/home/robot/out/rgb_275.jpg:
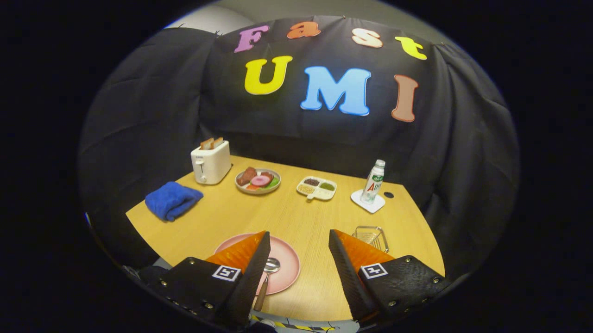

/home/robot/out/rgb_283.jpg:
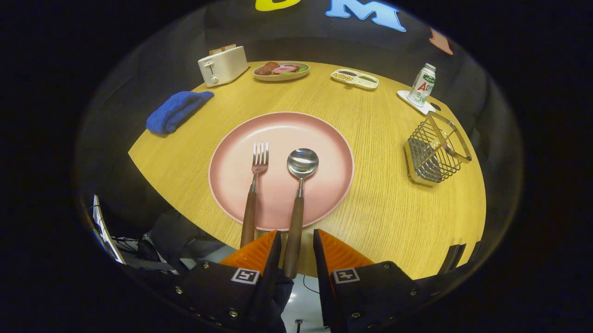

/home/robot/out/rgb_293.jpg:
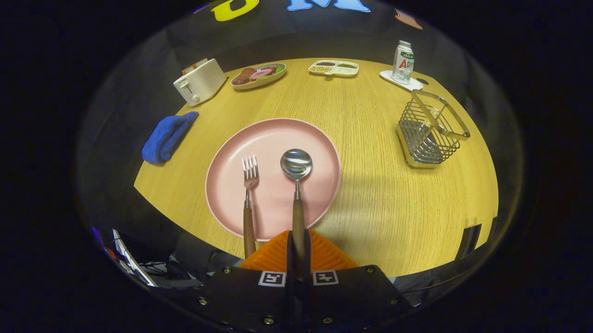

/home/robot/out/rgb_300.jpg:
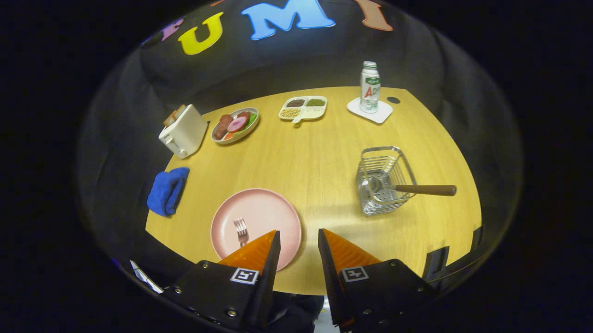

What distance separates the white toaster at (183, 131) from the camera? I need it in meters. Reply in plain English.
In this image, the depth of the white toaster at (183, 131) is roughly 0.404 m.
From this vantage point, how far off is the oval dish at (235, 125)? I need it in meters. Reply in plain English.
The distance from the camera to the oval dish at (235, 125) is 0.477 m.
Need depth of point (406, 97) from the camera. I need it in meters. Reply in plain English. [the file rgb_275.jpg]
The range from the camera to point (406, 97) is 0.532 m.
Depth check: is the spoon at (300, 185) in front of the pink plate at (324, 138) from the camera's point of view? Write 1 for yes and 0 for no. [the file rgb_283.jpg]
1
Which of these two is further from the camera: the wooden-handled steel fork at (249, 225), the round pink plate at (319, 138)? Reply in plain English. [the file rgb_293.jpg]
Of the wooden-handled steel fork at (249, 225) and the round pink plate at (319, 138), the more distant from the viewpoint is the round pink plate.
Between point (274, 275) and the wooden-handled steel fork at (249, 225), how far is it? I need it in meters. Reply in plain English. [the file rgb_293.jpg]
The direct distance between the wooden-handled steel fork at (249, 225) and point (274, 275) works out to 0.101 m.
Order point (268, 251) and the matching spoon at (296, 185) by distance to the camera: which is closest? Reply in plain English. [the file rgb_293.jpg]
Of point (268, 251) and the matching spoon at (296, 185), the camera is closer to point (268, 251).
